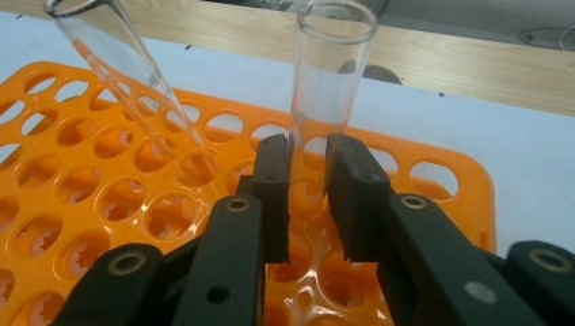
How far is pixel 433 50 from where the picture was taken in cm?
25.6

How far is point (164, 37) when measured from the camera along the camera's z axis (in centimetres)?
29.5

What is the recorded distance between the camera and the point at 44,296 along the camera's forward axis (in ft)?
0.32

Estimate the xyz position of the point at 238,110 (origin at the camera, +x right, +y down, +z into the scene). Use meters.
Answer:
(-0.023, -0.024, 0.137)

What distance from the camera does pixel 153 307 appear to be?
53mm

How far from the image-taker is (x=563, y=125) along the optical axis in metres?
0.18

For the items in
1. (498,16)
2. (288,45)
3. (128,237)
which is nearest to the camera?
(128,237)

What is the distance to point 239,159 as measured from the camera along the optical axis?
123 millimetres

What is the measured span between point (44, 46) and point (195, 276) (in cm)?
32.1

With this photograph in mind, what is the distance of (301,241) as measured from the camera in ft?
0.30

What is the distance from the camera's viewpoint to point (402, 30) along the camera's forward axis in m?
0.28

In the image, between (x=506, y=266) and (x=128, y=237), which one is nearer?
(x=506, y=266)

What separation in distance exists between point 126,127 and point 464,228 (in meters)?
0.14

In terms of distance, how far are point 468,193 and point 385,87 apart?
0.391ft

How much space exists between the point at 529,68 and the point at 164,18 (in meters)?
0.35

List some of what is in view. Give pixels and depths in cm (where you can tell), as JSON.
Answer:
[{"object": "tilted tube", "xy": [129, 82], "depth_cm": 8.1}, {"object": "upright test tube", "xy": [326, 102]}]

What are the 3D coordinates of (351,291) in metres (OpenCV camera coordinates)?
(0.020, 0.039, 0.089)

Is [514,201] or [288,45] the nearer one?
[514,201]
